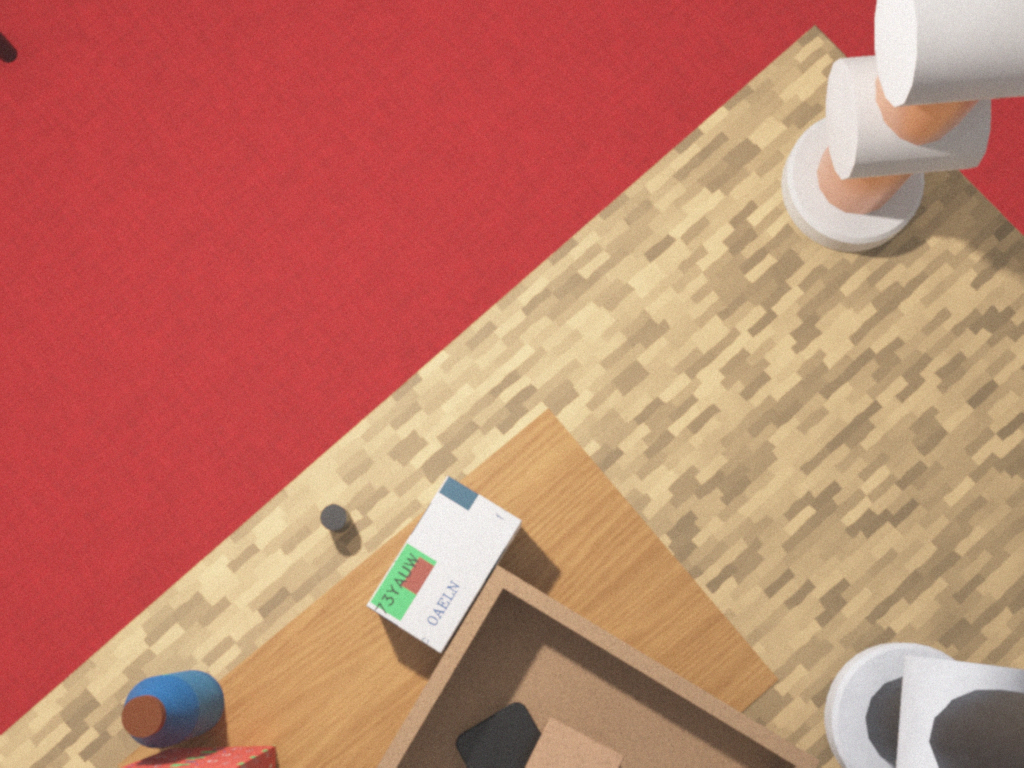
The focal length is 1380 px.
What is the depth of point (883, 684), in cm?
114.9
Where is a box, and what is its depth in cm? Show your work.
Location: (445, 564)
Opposite edges: (405, 629), (485, 499)
Apparent span = sqrt((485 - 405)**2 + (629 - 499)**2) = 153 px
Actual span ~ 12.4 cm
Depth = focal length * actual span / apparent span = 1380 * 12.4 / 153 = 111.8 cm
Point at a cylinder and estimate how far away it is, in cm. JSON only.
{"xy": [335, 518], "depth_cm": 117.0}
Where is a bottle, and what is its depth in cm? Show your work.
Location: (172, 708)
Opposite edges: (160, 675), (184, 740)
Apparent span = sqrt((184 - 160)**2 + (740 - 675)**2) = 69 px
Actual span ~ 5.3 cm
Depth = focal length * actual span / apparent span = 1380 * 5.3 / 69 = 106.0 cm
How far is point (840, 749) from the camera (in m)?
1.14
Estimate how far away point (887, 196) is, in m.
1.18
